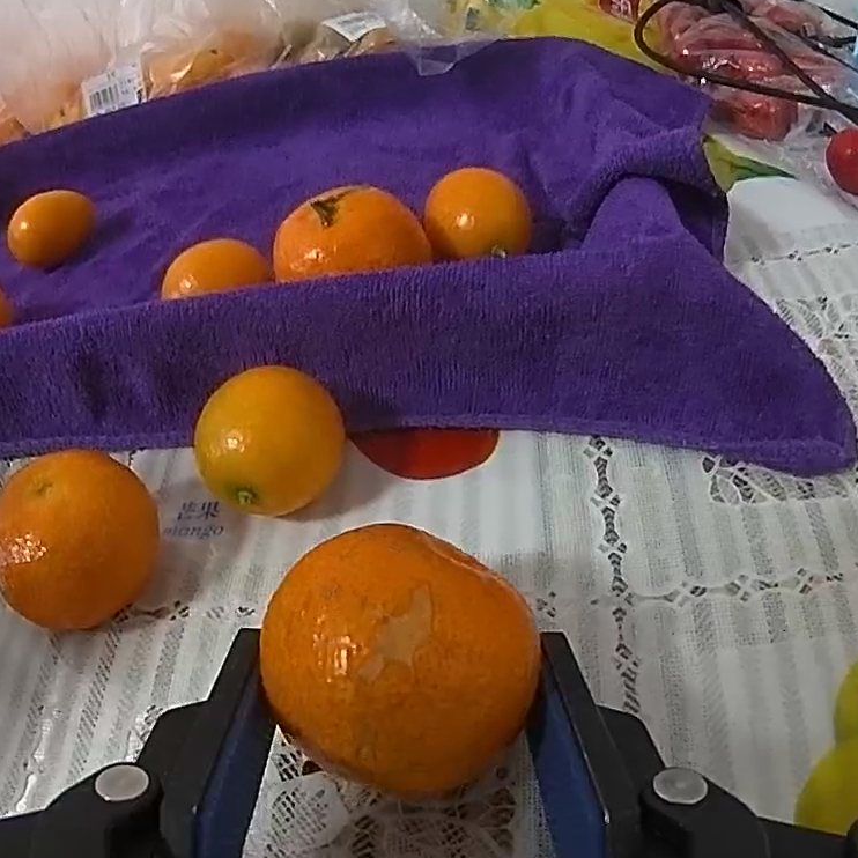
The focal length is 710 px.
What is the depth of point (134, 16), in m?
0.328
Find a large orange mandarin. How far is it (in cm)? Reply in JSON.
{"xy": [359, 228], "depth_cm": 17.3}
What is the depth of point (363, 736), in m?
0.096
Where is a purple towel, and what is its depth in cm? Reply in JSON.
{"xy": [621, 327], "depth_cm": 15.0}
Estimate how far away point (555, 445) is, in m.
0.166
